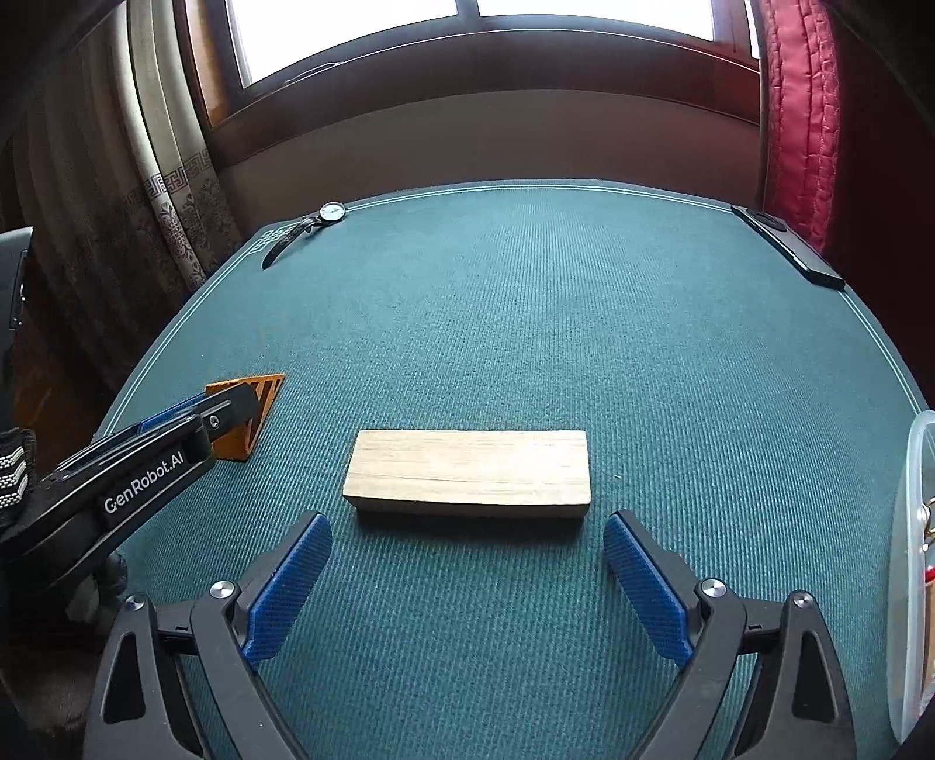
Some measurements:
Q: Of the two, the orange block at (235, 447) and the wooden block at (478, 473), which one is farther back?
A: orange block
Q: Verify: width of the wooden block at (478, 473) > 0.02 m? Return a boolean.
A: true
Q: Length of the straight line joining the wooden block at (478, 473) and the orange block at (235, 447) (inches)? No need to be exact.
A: 5
